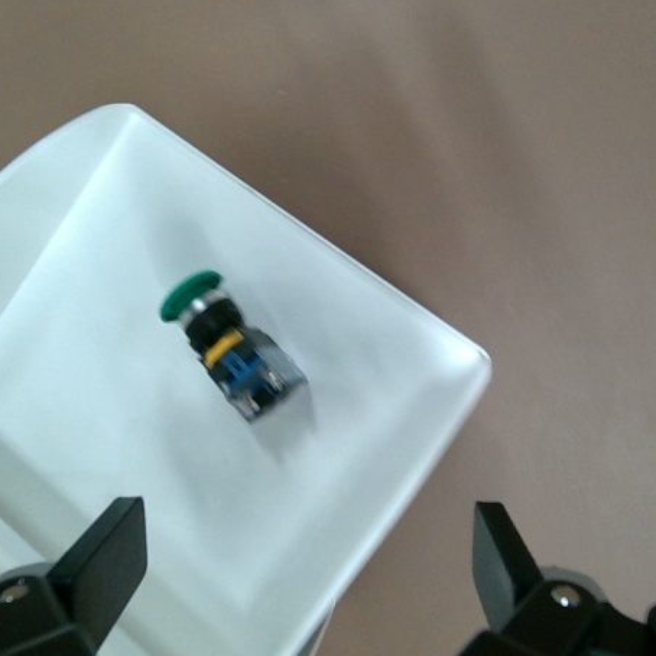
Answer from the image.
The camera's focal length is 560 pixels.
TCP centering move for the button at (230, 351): 5 centimetres to the left and 3 centimetres up
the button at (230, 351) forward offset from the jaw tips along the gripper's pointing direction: 12 centimetres
